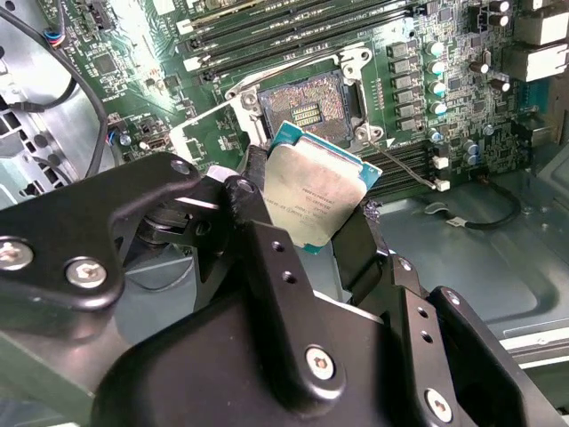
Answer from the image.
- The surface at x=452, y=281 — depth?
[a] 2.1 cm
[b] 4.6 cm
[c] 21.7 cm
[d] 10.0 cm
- c
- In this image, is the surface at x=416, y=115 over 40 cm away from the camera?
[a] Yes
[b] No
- b
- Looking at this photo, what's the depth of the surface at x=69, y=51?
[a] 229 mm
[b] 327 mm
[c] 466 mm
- a
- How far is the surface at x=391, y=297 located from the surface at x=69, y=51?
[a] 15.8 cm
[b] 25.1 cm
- b
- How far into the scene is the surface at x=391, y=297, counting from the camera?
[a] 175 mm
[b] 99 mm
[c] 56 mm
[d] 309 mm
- b
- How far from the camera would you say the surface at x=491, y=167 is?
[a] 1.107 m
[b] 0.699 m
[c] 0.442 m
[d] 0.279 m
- d
